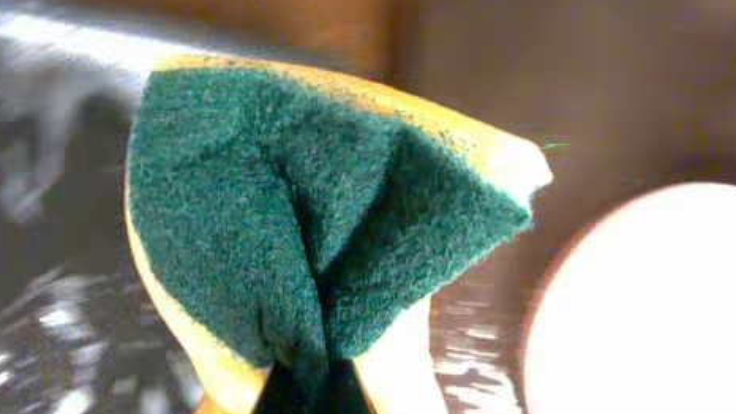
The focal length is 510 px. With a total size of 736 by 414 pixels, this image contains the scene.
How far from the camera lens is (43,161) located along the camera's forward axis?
209 mm

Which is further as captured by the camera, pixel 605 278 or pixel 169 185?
pixel 605 278

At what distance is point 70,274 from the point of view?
22.0 centimetres

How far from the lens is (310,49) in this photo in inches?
9.22

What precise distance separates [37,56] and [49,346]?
13.0 cm

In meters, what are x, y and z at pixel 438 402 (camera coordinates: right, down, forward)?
(0.038, 0.107, 0.286)

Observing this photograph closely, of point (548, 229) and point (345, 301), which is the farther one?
point (548, 229)

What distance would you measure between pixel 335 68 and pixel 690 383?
0.286 m

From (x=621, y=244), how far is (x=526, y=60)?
0.117m

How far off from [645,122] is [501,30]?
0.325 feet

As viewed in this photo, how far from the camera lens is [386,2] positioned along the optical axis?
0.790 ft

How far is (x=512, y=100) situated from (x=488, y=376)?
151 millimetres

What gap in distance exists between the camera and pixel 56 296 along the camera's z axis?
0.720 ft

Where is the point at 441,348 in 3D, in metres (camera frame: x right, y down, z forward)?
(0.039, 0.076, 0.281)

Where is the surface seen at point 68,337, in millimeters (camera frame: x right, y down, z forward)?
(-138, 60, 224)

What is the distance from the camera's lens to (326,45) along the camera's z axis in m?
0.236

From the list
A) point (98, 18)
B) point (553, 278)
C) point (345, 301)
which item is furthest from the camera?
point (553, 278)

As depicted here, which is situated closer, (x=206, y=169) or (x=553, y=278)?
(x=206, y=169)

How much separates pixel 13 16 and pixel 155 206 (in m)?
0.161

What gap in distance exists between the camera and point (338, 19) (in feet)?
0.774

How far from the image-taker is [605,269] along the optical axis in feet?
0.983

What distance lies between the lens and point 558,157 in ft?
0.919

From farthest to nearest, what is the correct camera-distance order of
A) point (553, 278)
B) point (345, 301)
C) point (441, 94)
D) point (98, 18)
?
point (553, 278), point (441, 94), point (98, 18), point (345, 301)
